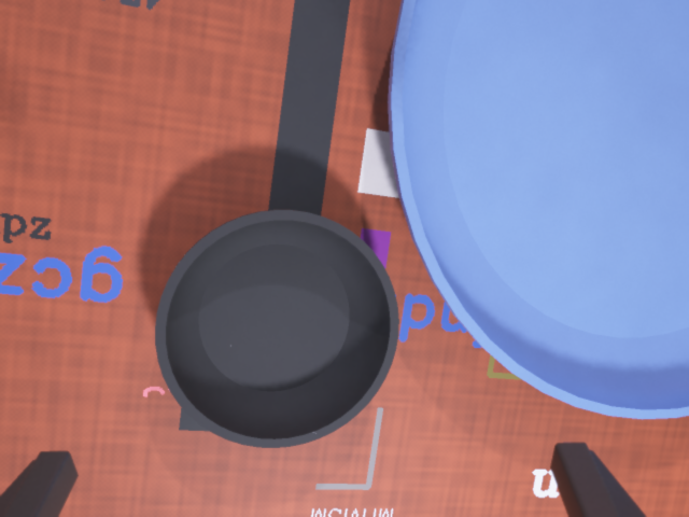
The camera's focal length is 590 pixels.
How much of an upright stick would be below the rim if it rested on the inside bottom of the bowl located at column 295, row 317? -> about 2 cm
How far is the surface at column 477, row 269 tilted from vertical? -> about 68 degrees
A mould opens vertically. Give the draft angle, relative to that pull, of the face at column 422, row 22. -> about 56 degrees
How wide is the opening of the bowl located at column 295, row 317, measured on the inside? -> about 8 cm
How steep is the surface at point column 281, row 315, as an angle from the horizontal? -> about 0 degrees
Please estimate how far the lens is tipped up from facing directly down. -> about 16 degrees
